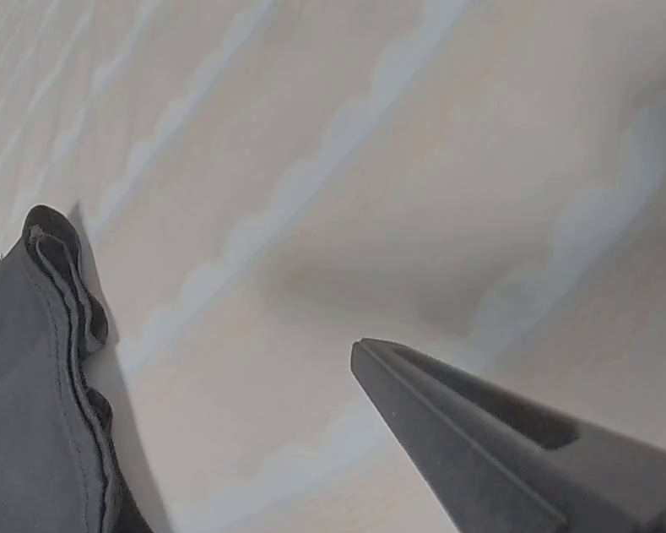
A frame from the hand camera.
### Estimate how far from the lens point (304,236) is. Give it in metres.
Approximately 0.157 m.

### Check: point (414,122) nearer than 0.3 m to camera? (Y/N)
Y.

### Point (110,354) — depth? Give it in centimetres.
Approximately 19.6 cm.

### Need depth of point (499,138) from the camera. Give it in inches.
Approximately 5.1 in.

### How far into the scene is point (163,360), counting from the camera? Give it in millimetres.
Approximately 182 mm.

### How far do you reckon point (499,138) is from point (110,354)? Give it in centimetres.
Approximately 18.3 cm.

